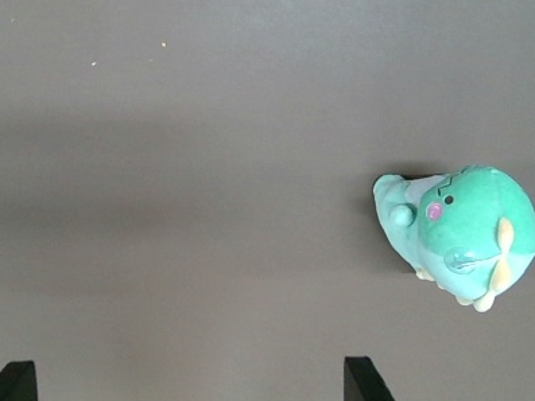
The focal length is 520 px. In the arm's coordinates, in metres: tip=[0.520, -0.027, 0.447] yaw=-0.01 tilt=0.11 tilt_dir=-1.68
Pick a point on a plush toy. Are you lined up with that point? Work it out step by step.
Plush toy: at (462, 226)
Spot straight below the gripper: (216, 143)
Gap right in the image ≈ 0.219 m
Gap up in the image ≈ -0.050 m
Image right, in the arm's axes = (cos(yaw), sin(yaw)) = (cos(-0.01), sin(-0.01)) = (1.000, -0.010)
Image up, in the arm's axes = (-sin(yaw), cos(yaw)) = (0.010, 1.000)
Move = gap right × image right + gap up × image up = 0.219 × (1.000, -0.010) + (-0.050) × (0.010, 1.000) = (0.218, -0.052) m
New position = tip + move = (0.520, -0.027) + (0.218, -0.052) = (0.738, -0.079) m
Length of the move = √(0.218² + (-0.052)²) = 0.224 m
Lined up (within 0.02 m)? 0.224 ≥ 0.02, so no
